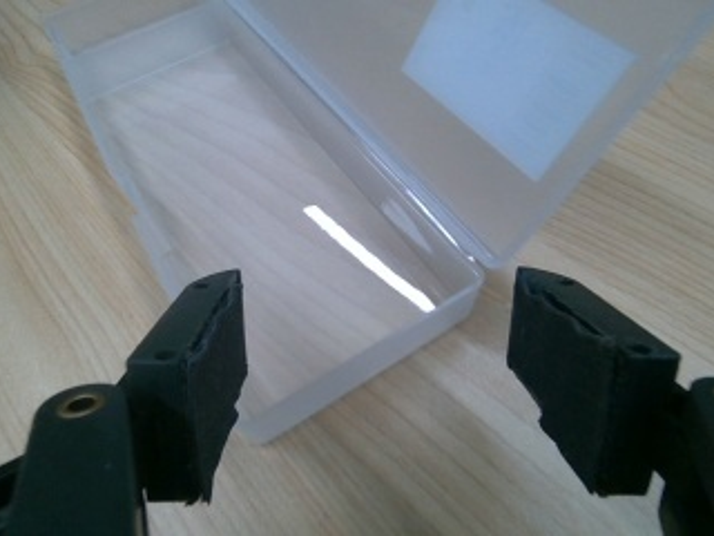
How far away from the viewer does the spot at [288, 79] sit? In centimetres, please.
18.7 cm
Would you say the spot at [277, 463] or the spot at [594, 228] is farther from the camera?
The spot at [594, 228]
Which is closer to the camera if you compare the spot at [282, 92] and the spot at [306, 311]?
The spot at [306, 311]
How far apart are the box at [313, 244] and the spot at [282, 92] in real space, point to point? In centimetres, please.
7.5 cm
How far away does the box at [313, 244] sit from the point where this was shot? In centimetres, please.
15.3 cm
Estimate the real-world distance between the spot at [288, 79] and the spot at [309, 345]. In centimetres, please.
10.9 cm
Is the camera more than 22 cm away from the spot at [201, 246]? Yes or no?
No
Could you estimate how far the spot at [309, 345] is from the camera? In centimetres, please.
13.5 cm
